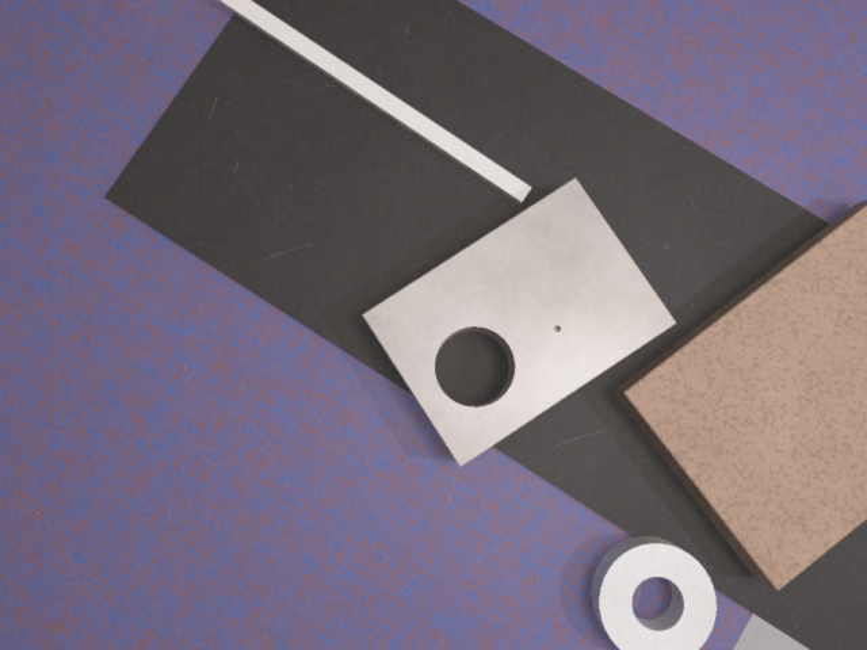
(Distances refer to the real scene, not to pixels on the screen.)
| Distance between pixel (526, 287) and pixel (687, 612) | 22.0 centimeters |
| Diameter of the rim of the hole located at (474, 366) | 4.9 centimeters |
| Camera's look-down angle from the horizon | 84 deg |
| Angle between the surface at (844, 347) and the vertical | 90 deg |
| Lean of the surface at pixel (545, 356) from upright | 90 deg |
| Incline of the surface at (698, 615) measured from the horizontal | 0 deg |
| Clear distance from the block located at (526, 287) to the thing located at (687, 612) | 10.0 centimeters |
